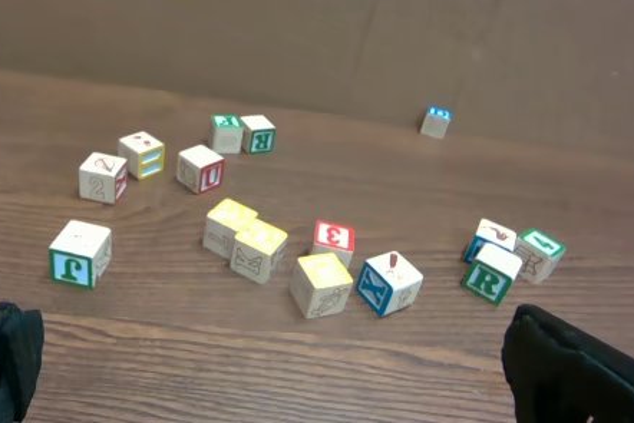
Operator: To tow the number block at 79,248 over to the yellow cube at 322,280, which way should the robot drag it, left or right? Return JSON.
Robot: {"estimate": "right"}
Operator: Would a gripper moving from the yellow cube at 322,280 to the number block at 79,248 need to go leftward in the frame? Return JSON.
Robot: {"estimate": "yes"}
